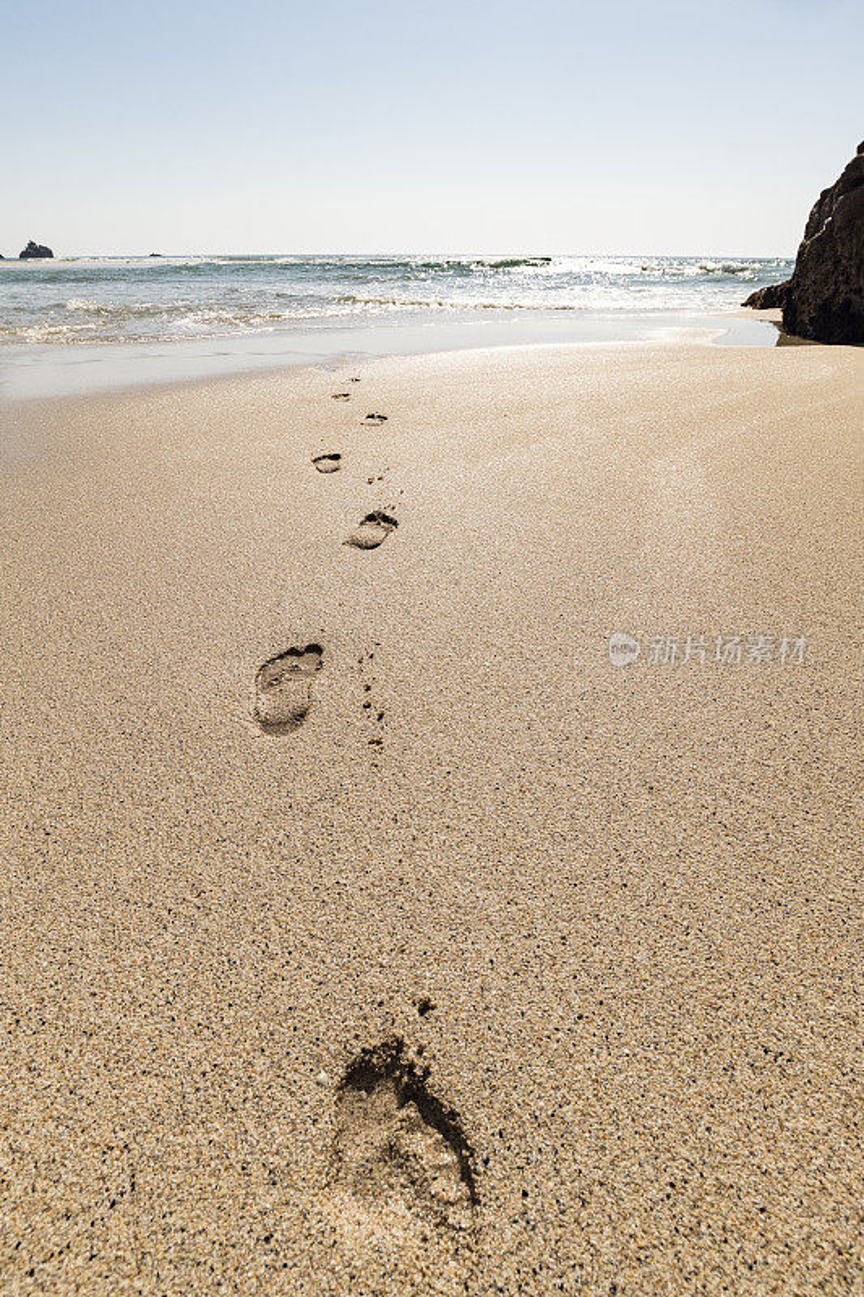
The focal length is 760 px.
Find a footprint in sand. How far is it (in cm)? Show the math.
Position in the image: (399, 1153)
Edges: (368, 1049), (427, 1244)
Size in the image = sqrt((427 - 368)^2 + (1244 - 1049)^2) = 204 px
Physical size ≈ 15.5 cm
Depth = focal length * physical size / size in the image = 760 * 15.5 / 204 = 57.7 cm
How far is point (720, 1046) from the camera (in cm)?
62.0
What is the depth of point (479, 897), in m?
0.718
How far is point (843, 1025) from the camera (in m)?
0.630
